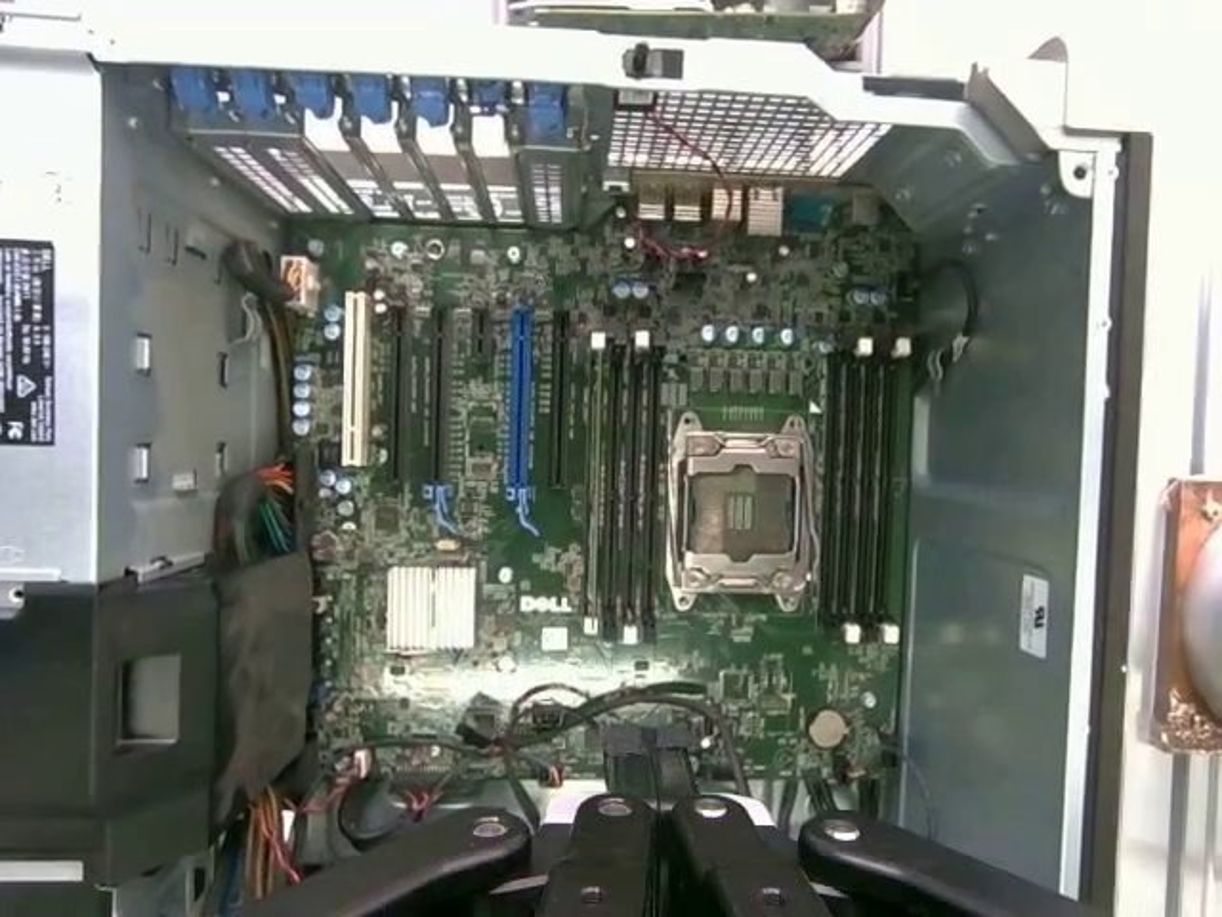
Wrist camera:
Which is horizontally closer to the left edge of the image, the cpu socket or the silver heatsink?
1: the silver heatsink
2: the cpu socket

1: the silver heatsink

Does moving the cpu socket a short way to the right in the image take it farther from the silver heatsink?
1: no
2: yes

2: yes

